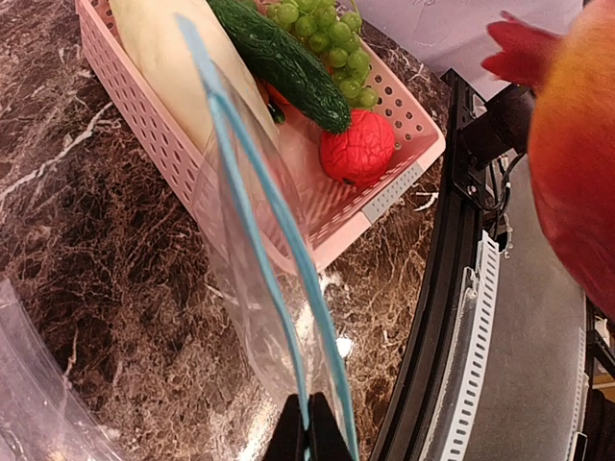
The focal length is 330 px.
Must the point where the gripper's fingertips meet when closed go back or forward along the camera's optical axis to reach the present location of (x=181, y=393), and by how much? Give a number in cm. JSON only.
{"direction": "forward", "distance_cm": 9.7}

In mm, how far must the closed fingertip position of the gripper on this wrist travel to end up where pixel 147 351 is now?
143

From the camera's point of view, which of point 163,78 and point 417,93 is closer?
point 163,78

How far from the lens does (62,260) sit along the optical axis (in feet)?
0.600

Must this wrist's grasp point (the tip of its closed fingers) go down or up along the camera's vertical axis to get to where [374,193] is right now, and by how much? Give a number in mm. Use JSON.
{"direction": "up", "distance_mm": 80}

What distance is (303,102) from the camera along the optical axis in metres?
0.231

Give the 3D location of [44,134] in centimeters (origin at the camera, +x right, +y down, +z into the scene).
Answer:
(-20.2, -7.7, 20.0)

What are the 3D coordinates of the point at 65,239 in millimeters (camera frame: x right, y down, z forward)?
(-161, 5, 188)

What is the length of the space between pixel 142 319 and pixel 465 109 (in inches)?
21.41

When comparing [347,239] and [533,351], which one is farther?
[533,351]

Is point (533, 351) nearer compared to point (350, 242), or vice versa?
point (350, 242)

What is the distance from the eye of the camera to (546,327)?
396 mm

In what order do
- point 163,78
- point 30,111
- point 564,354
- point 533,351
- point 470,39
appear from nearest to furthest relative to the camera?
point 163,78 → point 30,111 → point 533,351 → point 564,354 → point 470,39

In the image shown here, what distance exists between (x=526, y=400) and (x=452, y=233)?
0.844 ft

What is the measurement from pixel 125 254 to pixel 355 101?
225 mm

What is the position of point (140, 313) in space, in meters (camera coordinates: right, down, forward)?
(-0.105, 0.054, 0.197)

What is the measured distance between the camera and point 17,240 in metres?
0.171

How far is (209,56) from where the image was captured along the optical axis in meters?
0.159

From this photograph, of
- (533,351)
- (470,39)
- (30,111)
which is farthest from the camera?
(470,39)

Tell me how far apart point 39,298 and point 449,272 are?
0.372m

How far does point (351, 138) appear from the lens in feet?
0.837

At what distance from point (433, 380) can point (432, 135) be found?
8.99 inches

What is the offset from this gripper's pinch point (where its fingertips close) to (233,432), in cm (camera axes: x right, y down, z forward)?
(-4.8, 8.3, 10.1)

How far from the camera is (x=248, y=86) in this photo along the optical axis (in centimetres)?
18.0

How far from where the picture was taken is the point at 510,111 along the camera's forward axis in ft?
1.060

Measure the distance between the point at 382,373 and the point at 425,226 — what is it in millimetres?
164

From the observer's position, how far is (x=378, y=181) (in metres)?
0.271
